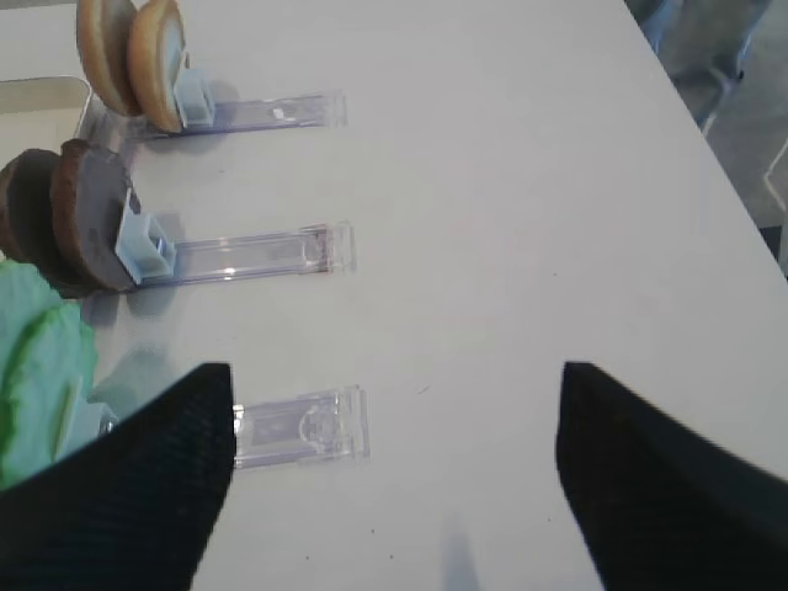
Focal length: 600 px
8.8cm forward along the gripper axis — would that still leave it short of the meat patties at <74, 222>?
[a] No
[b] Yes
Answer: [b] Yes
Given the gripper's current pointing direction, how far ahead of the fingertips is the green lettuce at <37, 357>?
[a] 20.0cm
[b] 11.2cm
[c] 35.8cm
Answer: [b] 11.2cm
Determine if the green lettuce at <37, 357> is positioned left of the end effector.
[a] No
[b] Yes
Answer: [b] Yes
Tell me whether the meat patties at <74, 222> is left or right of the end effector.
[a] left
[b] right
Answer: [a] left
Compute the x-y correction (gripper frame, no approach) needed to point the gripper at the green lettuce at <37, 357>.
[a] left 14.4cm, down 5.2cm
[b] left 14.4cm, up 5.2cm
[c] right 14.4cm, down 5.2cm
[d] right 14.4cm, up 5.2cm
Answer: [a] left 14.4cm, down 5.2cm
